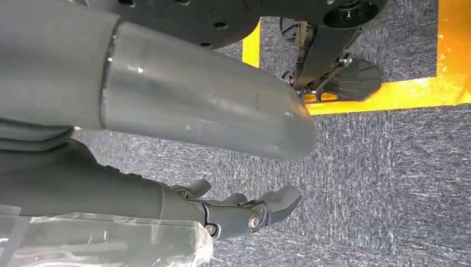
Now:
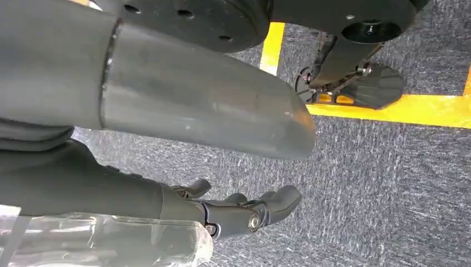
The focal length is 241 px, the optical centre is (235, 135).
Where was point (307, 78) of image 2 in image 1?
[290, 81]
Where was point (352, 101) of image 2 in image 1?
[336, 97]
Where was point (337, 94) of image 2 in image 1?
[321, 92]
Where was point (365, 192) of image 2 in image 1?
[364, 183]
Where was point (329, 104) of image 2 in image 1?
[315, 103]
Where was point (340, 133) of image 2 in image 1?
[330, 130]
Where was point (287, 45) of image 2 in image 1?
[265, 54]
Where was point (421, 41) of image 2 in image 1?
[389, 33]
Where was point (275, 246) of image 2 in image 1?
[285, 254]
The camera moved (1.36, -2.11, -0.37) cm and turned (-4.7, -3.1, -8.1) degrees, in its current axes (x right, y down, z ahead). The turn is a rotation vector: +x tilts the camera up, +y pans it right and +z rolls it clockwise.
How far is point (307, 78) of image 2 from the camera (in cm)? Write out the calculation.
In image 1: (290, 81)
Lens distortion: small
With the camera's turn undone = (290, 81) rotated by (4.7, 3.1, 8.1) degrees = (314, 69)
Shift in y = 69 - 78 = -9 px, too small to triangulate
Estimated depth ≈ 55.6 cm
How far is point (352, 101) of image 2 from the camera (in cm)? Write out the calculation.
In image 1: (336, 97)
Lens distortion: small
With the camera's turn undone = (336, 97) rotated by (4.7, 3.1, 8.1) degrees = (359, 92)
Shift in y = 92 - 101 = -9 px, too small to triangulate
Estimated depth ≈ 54.4 cm
